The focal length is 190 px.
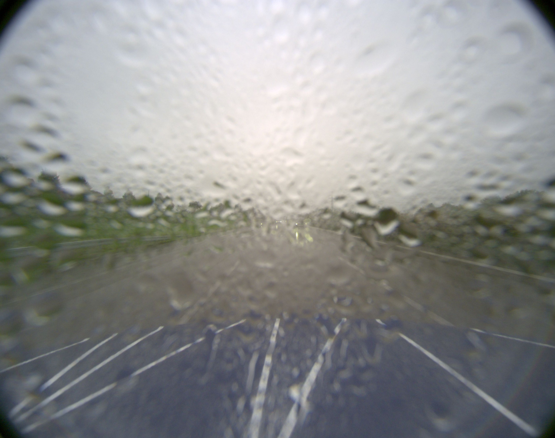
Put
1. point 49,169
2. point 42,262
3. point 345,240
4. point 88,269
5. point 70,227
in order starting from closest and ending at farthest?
point 88,269 < point 42,262 < point 345,240 < point 70,227 < point 49,169

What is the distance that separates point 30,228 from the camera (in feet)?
63.6

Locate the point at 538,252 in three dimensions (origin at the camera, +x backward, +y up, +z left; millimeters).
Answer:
(-5422, -885, -7223)

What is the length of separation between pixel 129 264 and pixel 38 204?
32.8 m

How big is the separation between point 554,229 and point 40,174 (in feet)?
167

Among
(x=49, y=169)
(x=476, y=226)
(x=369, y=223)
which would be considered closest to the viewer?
(x=476, y=226)

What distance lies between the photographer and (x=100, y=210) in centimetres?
3616

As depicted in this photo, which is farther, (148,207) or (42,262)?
(148,207)

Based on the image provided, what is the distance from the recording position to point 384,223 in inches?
535

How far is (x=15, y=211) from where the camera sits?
22.1 metres

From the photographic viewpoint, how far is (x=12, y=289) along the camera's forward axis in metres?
5.11

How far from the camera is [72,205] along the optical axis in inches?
1286

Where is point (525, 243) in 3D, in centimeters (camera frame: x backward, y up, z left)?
(-577, -66, -730)

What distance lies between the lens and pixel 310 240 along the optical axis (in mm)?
13994

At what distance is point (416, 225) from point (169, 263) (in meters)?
12.3

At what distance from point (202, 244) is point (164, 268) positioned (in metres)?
6.71

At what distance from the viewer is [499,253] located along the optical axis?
6.28m

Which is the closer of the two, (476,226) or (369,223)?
(476,226)

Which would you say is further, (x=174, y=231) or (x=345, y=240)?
(x=174, y=231)

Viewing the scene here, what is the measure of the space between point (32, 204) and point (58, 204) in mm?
4091

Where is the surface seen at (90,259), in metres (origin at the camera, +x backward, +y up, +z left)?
(-8.80, -1.71, 8.50)

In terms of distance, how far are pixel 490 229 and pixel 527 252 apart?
149 cm

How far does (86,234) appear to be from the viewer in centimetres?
1648
